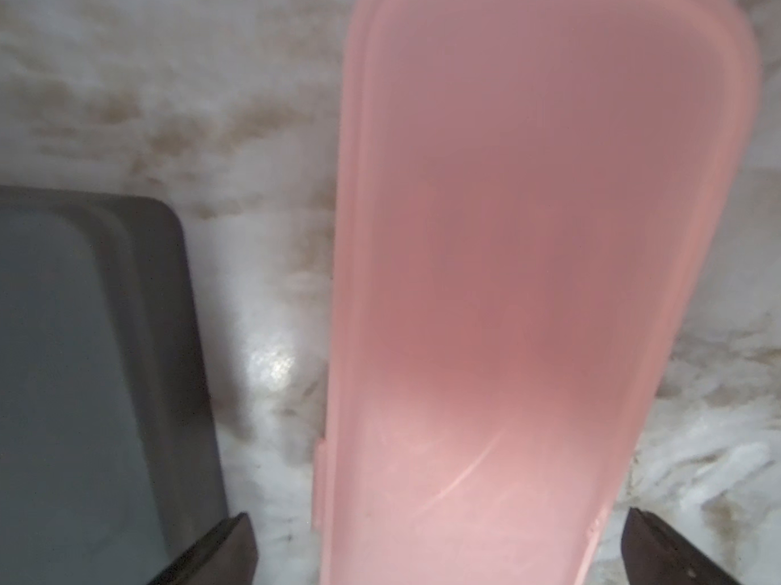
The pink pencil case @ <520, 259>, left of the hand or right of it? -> Right
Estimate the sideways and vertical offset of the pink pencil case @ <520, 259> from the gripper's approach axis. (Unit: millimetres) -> Right: 19 mm and up: 59 mm
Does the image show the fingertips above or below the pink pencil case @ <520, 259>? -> Below
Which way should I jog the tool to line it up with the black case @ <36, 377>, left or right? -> Left
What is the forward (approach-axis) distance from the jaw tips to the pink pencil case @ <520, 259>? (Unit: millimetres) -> 24 mm
